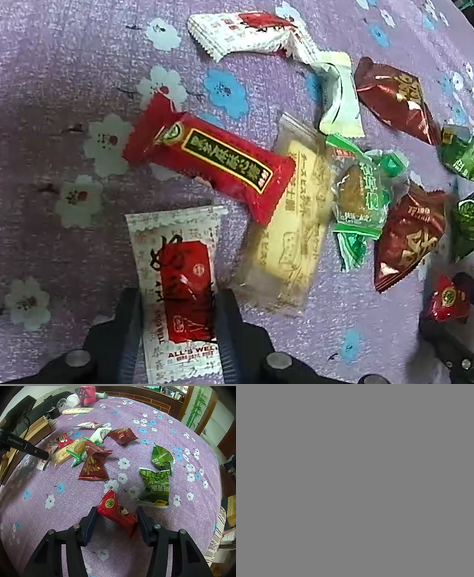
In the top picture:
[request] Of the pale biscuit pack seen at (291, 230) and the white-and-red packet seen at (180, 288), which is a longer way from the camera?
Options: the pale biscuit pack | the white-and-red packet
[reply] the pale biscuit pack
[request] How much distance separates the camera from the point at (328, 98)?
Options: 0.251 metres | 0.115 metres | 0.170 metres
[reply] 0.170 metres
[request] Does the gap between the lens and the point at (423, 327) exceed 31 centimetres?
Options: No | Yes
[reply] No
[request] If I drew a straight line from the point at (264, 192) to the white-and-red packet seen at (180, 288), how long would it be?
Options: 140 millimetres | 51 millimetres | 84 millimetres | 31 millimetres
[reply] 51 millimetres
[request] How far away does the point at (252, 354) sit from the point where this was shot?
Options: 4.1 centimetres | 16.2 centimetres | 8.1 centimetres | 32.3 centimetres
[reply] 8.1 centimetres
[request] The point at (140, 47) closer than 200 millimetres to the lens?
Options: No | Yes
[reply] Yes
